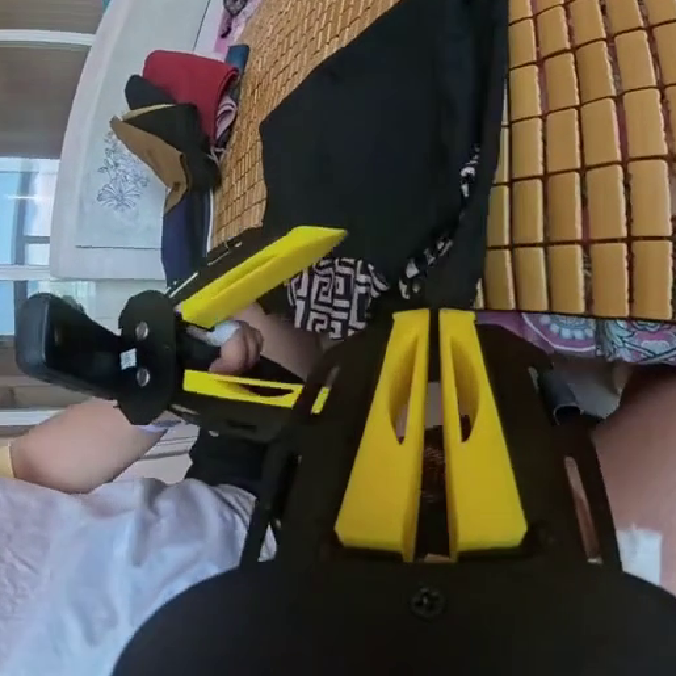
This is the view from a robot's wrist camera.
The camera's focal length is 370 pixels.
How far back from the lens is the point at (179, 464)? 175.7 cm.
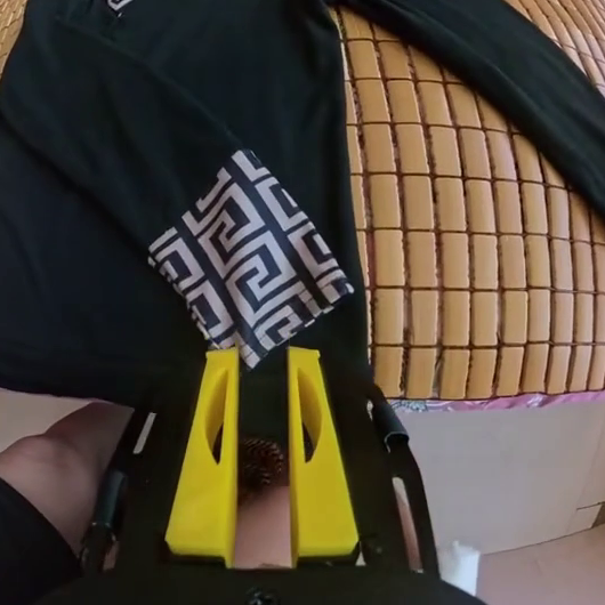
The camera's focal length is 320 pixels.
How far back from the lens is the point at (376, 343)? 22.6 cm.
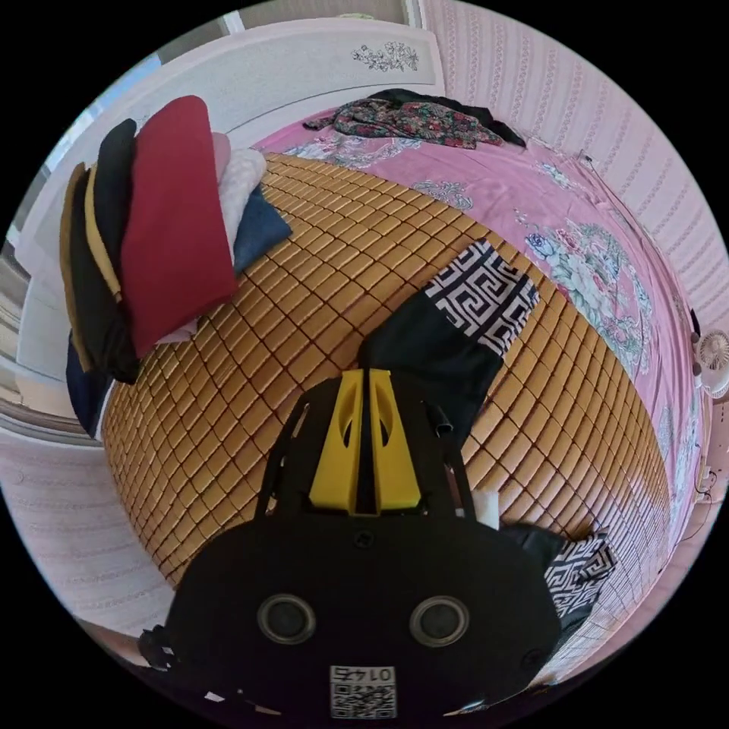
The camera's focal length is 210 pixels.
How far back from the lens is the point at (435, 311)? 17.6 cm.
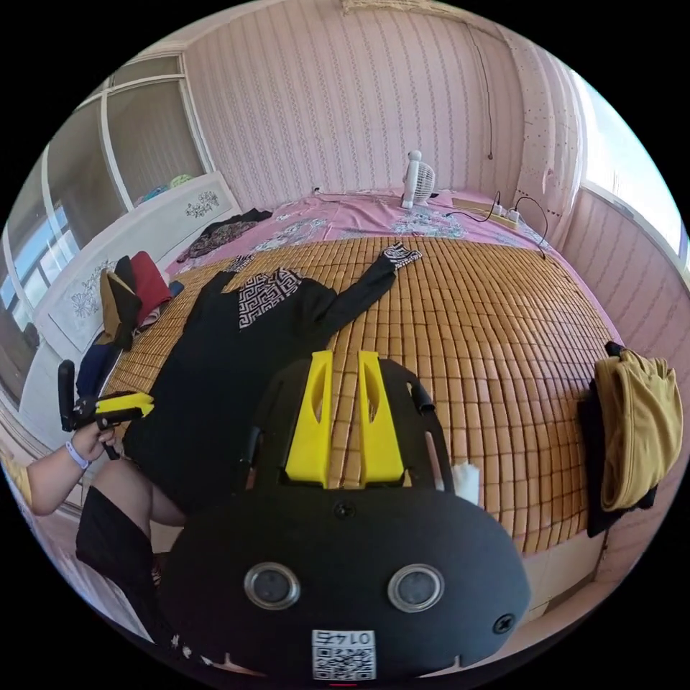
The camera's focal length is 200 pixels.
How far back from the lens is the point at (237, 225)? 101.9 cm.
